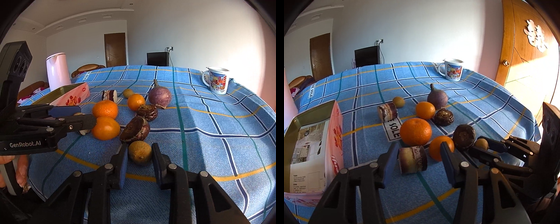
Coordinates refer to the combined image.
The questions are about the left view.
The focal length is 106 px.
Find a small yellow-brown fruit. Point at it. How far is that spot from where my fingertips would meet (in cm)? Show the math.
Where the fingertips would meet: pixel (140, 147), depth ≈ 12.9 cm
Small yellow-brown fruit: pixel (140, 152), depth ≈ 10.1 cm
Ahead = object depth − fingertip depth = 10.1 − 12.9 = -2.8 cm
Right of the fingertips ≈ 0.0 cm
Down from the fingertips ≈ -0.3 cm
Distance = √(ahead² + right² + down²) = √((-2.8)² + 0.0² + (-0.3)²) = 2.8 cm
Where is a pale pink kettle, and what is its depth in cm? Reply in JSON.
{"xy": [57, 71], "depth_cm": 37.5}
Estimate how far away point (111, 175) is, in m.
0.071
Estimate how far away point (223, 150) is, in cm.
11.1
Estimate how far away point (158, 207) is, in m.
0.067
